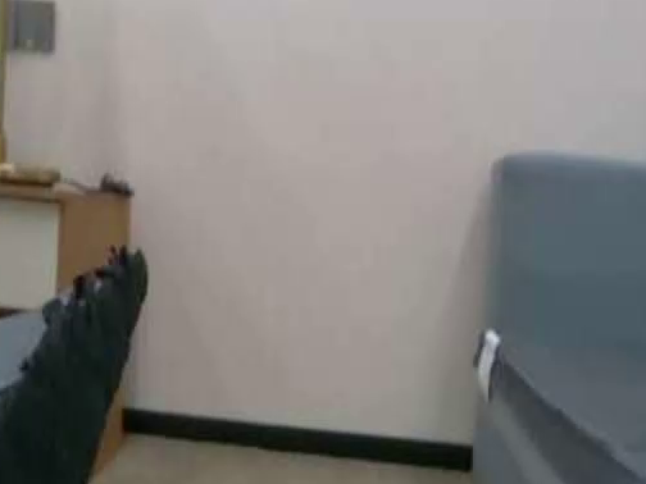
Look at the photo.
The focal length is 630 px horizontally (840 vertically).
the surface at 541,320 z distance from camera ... 1.3 meters
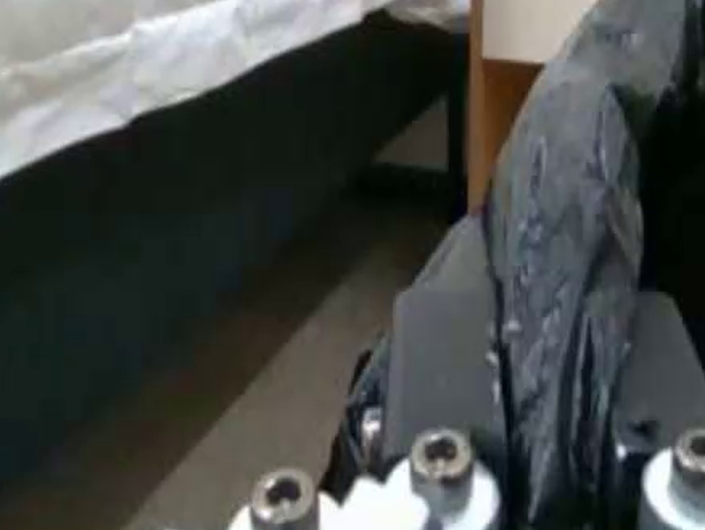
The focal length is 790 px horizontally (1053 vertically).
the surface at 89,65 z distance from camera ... 0.4 meters
